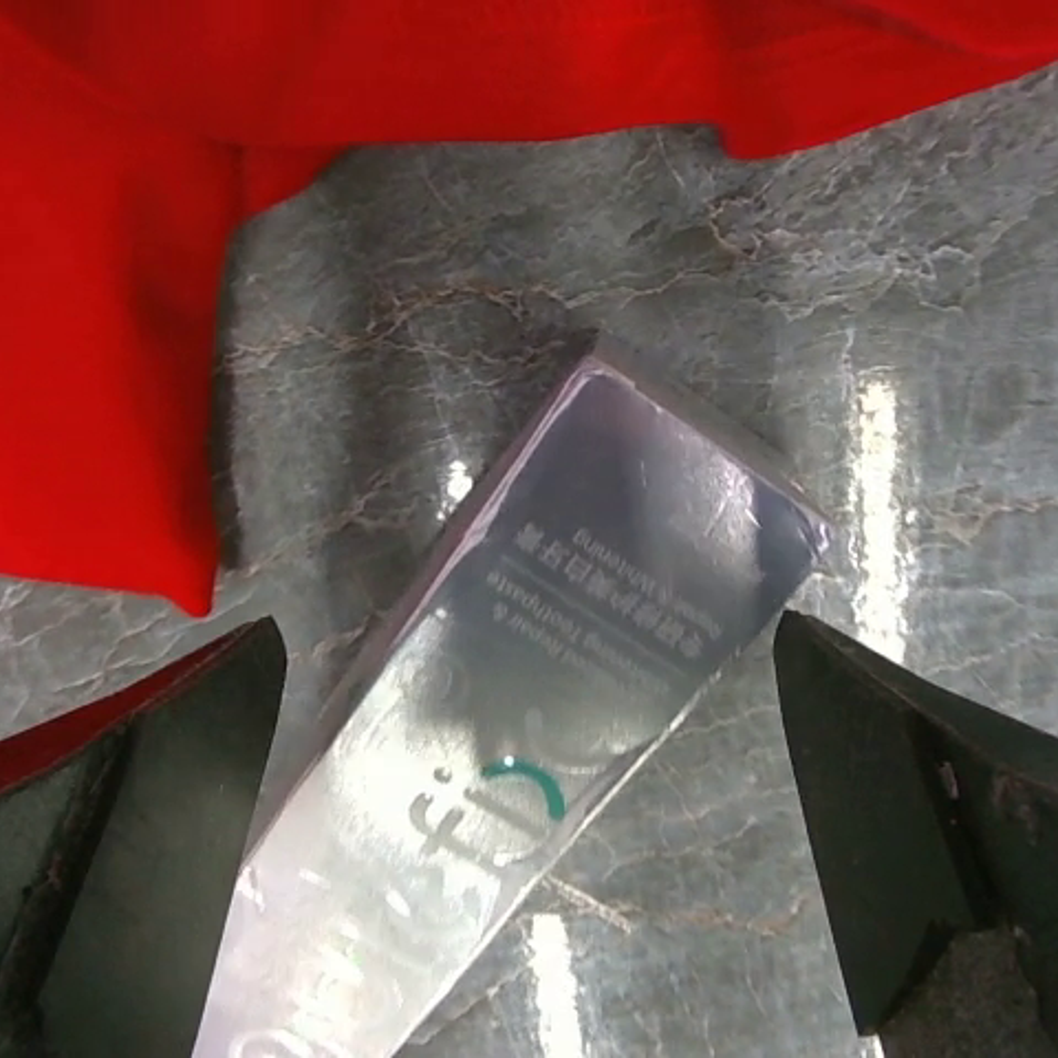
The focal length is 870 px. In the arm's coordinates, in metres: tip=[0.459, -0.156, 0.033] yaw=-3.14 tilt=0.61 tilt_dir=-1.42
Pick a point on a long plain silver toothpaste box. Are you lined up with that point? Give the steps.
Long plain silver toothpaste box: pixel (635, 541)
Going straight down, the gripper lands at: (527, 640)
Gap right in the image ≈ 0.018 m
Gap up in the image ≈ 0.023 m
Image right, in the arm's axes = (cos(yaw), sin(yaw)) = (cos(-3.14), sin(-3.14)) = (-1.000, -0.002)
Image up, in the arm's axes = (-sin(yaw), cos(yaw)) = (0.002, -1.000)
Move = gap right * image right + gap up * image up = 0.018 * (-1.000, -0.002) + 0.023 * (0.002, -1.000) = (-0.018, -0.023) m
New position = tip + move = (0.459, -0.156) + (-0.018, -0.023) = (0.441, -0.179) m
Length of the move = sqrt((-0.018)^2 + (-0.023)^2) = 0.029 m
Lined up (within 0.02 m)? 0.029 >= 0.02, so no
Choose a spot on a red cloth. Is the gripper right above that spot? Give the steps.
Red cloth: pixel (42, 166)
Going straight down, the gripper lands at: (527, 640)
Gap right in the image ≈ -0.065 m
Gap up in the image ≈ 0.076 m
Image right, in the arm's axes = (cos(yaw), sin(yaw)) = (cos(-3.14), sin(-3.14)) = (-1.000, -0.002)
Image up, in the arm's axes = (-sin(yaw), cos(yaw)) = (0.002, -1.000)
Move = gap right * image right + gap up * image up = -0.065 * (-1.000, -0.002) + 0.076 * (0.002, -1.000) = (0.065, -0.076) m
New position = tip + move = (0.459, -0.156) + (0.065, -0.076) = (0.524, -0.232) m
Length of the move = sqrt(0.065^2 + (-0.076)^2) = 0.100 m
Lined up (within 0.02 m)? 0.100 >= 0.02, so no
